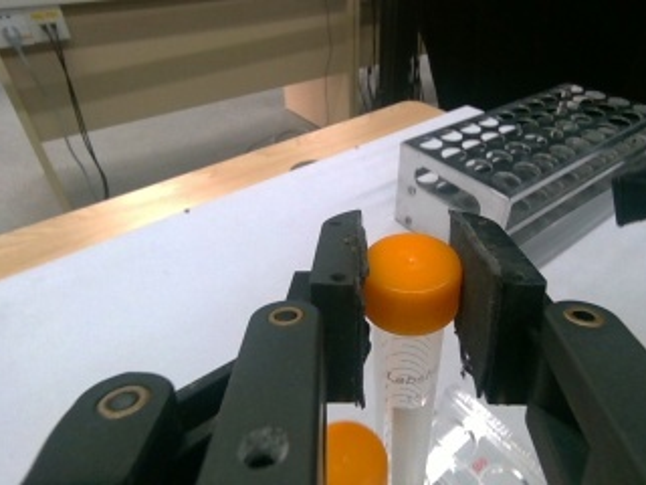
Input: How do the spot at (97, 102) and the spot at (223, 110) compare, which is closer to the camera?
Output: The spot at (97, 102) and the spot at (223, 110) differ in depth, and the closer of them is the spot at (97, 102).
Input: Depth reading at the spot at (259, 81)? I need it in cm.
Output: From the lens, the spot at (259, 81) is about 162 centimetres away.
Input: What is the distance between the camera and the spot at (416, 154)? I need it in cm.
Output: Seen from the camera, the spot at (416, 154) lies at a depth of 33 centimetres.
Input: Is the spot at (497, 180) nearer to the point the photo was taken from than the spot at (301, 215)? (yes/no)
Output: yes
Input: The spot at (97, 102) from the spot at (416, 154), distance? I need it in cm.
Output: In the real scene, the spot at (97, 102) and the spot at (416, 154) are separated by 134 centimetres, point to point.
Input: In this photo, does the spot at (295, 110) lie less than 300 centimetres from the point the shot was taken from? (yes/no)
Output: yes
